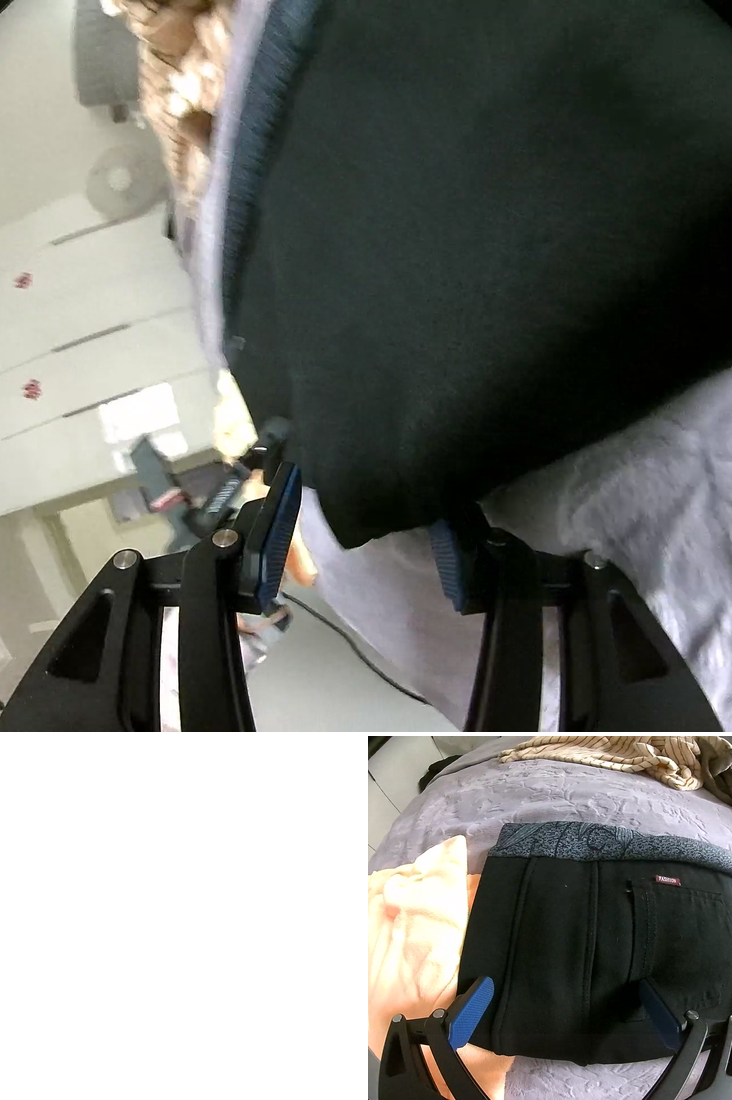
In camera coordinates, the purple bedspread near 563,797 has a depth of 18 cm.
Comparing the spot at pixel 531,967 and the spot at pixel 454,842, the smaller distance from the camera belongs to the spot at pixel 531,967.
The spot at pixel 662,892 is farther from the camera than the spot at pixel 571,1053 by 3 cm.
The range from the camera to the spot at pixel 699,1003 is 8 cm.
